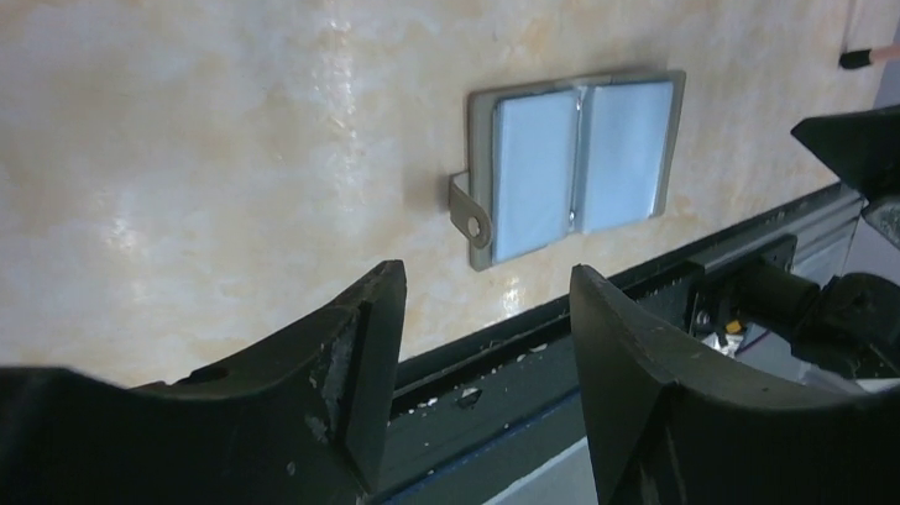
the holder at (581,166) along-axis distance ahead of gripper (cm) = 15.2
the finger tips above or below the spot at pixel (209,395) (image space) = above
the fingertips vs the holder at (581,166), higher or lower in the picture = lower
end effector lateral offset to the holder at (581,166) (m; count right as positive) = 0.060
